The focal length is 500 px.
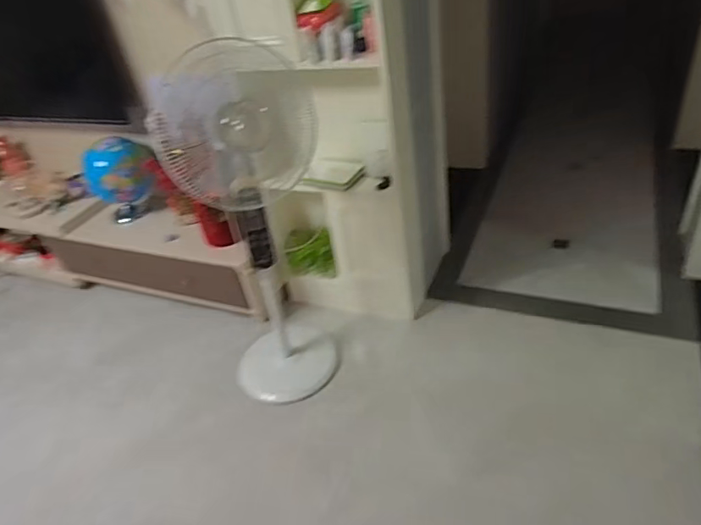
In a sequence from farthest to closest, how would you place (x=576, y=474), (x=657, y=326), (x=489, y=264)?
(x=489, y=264) → (x=657, y=326) → (x=576, y=474)

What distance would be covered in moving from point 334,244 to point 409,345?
511 mm

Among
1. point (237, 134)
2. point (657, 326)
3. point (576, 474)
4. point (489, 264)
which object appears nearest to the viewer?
point (237, 134)

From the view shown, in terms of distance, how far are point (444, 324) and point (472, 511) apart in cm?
71.4

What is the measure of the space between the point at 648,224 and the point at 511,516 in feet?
5.127

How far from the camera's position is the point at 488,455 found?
159.8cm

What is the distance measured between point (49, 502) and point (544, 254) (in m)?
2.162

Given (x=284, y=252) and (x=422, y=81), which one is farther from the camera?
(x=284, y=252)

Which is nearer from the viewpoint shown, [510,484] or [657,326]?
[510,484]

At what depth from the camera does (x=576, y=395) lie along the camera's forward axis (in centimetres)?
172.0

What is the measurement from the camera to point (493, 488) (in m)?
1.531

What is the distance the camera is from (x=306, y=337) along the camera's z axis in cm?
200.2

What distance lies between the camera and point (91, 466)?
165.5cm

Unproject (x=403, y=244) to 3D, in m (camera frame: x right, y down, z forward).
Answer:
(0.204, -0.070, 1.941)

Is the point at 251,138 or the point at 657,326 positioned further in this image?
the point at 657,326

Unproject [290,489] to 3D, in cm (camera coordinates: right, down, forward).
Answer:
(-18.5, 70.4, 155.5)

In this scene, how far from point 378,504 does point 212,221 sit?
1.169 meters

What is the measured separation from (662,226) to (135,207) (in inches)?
98.90

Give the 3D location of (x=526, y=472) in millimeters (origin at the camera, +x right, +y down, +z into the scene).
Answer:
(547, 655, 1563)

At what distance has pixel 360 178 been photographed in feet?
6.006

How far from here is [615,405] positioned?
1657 mm

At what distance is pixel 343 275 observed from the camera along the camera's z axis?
2.100 meters

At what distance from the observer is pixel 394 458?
5.162ft
